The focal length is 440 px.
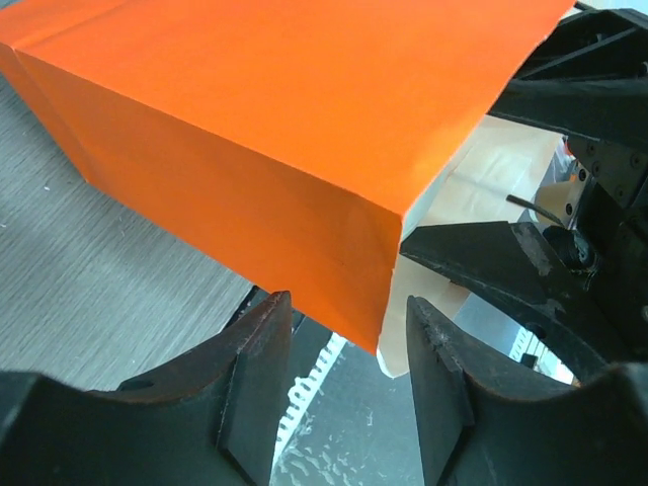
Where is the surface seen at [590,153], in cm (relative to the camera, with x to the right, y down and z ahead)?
(11.3, -3.8, 17.6)

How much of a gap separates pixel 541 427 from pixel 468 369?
3.1cm

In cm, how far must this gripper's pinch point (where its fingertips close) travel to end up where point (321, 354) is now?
32.8

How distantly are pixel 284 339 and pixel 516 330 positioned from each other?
0.71 m

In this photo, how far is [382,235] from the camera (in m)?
0.13

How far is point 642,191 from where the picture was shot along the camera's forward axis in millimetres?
152

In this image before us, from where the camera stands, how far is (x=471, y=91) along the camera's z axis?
137mm

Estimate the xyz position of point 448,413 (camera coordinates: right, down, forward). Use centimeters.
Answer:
(2.3, 3.1, 7.8)

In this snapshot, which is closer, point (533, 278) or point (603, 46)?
point (603, 46)

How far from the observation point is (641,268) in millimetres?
152

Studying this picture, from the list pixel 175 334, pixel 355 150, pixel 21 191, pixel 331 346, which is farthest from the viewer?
pixel 331 346

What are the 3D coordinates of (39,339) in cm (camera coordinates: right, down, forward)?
(-19.4, 6.6, 31.1)

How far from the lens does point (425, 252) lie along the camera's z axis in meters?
0.21

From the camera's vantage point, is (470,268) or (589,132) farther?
(470,268)

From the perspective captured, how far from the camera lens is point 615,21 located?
150mm

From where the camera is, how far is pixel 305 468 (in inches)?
17.97

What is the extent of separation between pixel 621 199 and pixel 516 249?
5.3 centimetres

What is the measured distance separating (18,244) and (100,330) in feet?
0.26

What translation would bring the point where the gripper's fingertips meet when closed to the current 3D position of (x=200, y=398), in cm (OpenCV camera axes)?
(-2.5, 0.2, -8.8)

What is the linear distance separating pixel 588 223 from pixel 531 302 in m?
0.05

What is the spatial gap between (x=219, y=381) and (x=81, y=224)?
29.5cm

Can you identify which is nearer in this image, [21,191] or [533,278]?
[533,278]

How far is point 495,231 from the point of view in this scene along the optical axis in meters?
0.22

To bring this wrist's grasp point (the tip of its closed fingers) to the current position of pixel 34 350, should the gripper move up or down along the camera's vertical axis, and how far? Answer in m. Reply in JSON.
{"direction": "down", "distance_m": 0.055}

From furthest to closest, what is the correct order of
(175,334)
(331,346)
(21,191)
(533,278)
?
(331,346) → (175,334) → (21,191) → (533,278)

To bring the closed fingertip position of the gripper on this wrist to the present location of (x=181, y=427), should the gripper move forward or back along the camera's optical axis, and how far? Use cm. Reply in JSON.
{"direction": "back", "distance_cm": 9.4}

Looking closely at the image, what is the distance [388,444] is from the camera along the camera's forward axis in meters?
0.53
